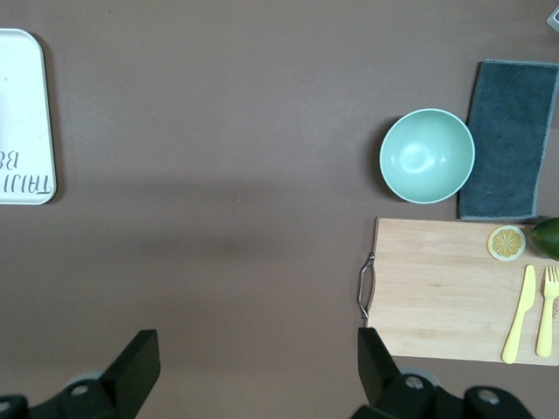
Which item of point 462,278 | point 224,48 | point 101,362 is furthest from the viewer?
point 101,362

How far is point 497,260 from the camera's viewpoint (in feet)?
1.763

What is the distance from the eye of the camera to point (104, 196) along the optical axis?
550 mm

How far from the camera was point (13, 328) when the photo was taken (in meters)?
0.595

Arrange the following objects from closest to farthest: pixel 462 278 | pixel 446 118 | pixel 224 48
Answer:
1. pixel 446 118
2. pixel 224 48
3. pixel 462 278

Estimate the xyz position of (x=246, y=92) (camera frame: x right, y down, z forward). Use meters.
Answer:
(-0.053, -0.180, 0.516)

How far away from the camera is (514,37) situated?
0.493m

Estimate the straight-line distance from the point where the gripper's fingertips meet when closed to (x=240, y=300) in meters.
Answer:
0.424

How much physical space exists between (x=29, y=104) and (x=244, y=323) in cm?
49.5

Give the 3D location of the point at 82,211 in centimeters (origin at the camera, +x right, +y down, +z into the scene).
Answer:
(-32.9, 0.1, 55.5)

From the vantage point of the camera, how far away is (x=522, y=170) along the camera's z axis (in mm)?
521

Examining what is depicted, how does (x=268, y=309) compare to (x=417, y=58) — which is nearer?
(x=417, y=58)

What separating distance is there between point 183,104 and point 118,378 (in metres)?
0.474

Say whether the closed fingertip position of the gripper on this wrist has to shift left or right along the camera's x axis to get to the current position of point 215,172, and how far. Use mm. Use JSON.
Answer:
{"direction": "left", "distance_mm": 94}

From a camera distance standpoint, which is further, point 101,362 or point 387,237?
point 101,362

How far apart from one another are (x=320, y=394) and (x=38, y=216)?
1.881 ft

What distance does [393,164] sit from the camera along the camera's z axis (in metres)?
0.513

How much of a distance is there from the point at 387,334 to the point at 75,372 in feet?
1.831

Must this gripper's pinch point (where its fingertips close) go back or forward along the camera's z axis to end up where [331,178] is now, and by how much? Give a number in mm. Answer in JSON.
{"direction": "forward", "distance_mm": 371}

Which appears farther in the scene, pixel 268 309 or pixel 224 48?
pixel 268 309

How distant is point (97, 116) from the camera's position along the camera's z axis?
0.529m

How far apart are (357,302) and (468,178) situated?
0.873 feet

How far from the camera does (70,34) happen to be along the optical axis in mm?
509

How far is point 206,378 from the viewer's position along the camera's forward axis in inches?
23.66

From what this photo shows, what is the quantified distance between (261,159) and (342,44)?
0.688ft

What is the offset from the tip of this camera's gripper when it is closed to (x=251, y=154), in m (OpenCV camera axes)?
(-0.036, -0.149, 0.368)

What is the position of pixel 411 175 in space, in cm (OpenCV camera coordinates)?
(20.1, -5.4, 51.9)
